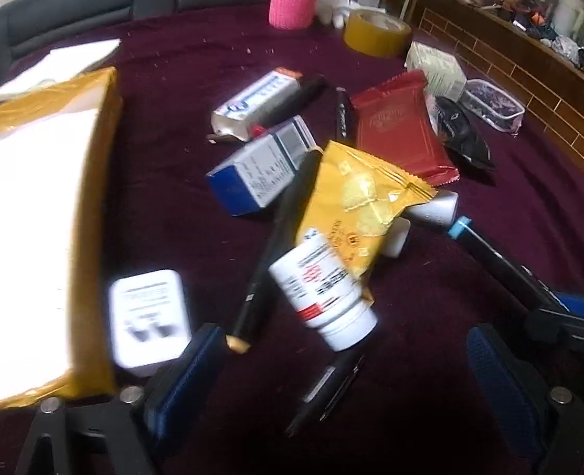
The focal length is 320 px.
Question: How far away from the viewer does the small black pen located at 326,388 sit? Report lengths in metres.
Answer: 0.148 m.

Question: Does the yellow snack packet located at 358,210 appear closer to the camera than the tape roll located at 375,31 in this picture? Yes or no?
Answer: Yes.

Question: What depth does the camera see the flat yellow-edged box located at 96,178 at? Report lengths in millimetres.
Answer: 196 mm.

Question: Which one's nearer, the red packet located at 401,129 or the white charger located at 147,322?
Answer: The white charger.

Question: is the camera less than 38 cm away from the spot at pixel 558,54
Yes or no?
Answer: No.

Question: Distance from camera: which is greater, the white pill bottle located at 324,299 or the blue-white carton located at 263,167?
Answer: The blue-white carton.

